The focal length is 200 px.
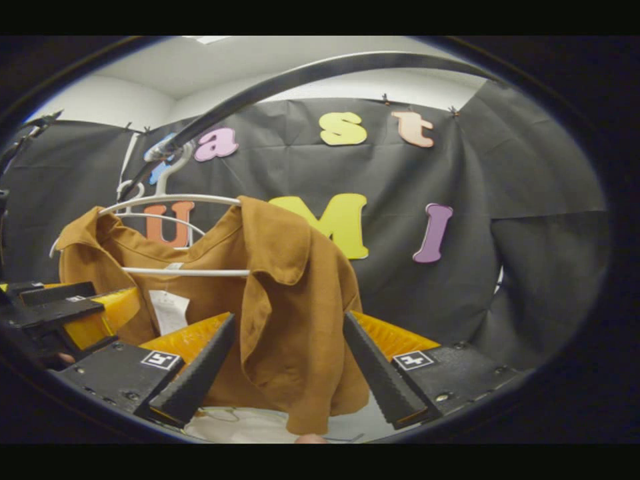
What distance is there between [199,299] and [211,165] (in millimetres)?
732

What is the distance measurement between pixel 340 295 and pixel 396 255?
1.912 ft

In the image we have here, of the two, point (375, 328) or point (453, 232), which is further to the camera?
point (453, 232)

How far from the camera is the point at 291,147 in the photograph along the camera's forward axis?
2.455 ft

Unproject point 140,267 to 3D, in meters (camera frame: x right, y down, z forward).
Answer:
(-0.190, 0.028, 0.147)

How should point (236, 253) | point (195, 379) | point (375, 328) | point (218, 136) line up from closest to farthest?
point (195, 379), point (375, 328), point (236, 253), point (218, 136)

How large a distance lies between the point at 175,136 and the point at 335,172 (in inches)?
26.18

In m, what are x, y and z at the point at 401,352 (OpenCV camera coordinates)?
(0.047, 0.065, 0.084)

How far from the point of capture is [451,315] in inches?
28.21

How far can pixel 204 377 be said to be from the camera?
2.46 inches

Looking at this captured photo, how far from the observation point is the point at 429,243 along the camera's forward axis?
706 mm

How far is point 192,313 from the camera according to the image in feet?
0.507

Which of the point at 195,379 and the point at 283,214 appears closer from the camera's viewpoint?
the point at 195,379

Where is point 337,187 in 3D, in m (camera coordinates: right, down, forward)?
(0.072, -0.229, 0.745)

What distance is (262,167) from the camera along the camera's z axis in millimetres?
733

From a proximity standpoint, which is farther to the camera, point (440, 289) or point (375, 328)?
point (440, 289)

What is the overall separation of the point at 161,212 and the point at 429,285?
1159mm

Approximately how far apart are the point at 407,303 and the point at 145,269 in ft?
2.832

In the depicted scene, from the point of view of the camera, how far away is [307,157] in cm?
74.4

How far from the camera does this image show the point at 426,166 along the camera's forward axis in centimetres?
67.6

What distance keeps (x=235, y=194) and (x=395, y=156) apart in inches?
26.22

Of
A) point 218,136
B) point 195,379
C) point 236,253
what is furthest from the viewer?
point 218,136

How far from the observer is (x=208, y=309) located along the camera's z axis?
0.542 ft
